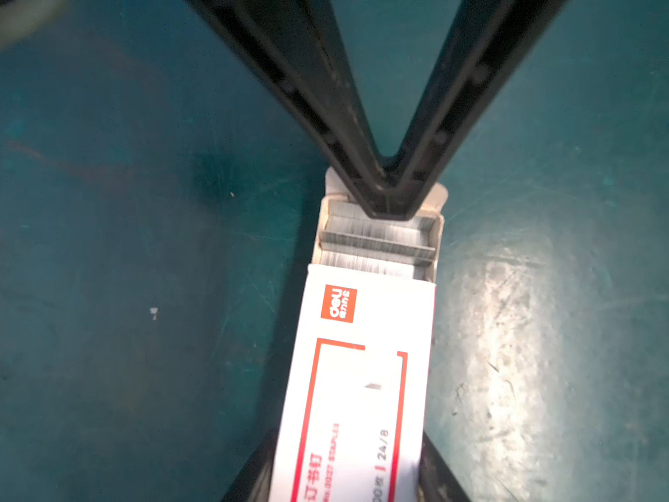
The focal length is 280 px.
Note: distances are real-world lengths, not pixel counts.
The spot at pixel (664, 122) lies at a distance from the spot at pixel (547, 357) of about 9.4 cm.
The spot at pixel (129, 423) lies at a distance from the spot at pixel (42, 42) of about 15.2 cm.
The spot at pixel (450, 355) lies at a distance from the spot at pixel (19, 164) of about 18.3 cm.
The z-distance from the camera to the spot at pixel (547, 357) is 9.2 cm.
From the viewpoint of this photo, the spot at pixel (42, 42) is 13.2 cm away.
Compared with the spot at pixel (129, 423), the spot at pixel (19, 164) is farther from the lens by 2.3 cm.
